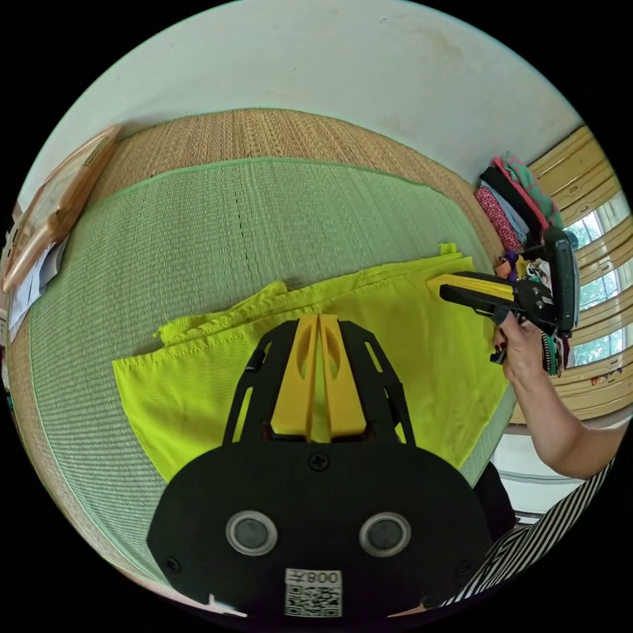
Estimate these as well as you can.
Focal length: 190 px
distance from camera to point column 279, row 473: 4.3cm.
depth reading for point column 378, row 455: 4.8cm.
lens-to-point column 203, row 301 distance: 16.3cm.
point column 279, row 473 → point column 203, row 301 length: 17.1cm.
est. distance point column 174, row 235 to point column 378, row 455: 25.6cm.
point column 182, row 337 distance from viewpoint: 13.5cm.
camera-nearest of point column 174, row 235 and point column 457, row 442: Point column 174, row 235.
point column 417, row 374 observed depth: 21.1cm.
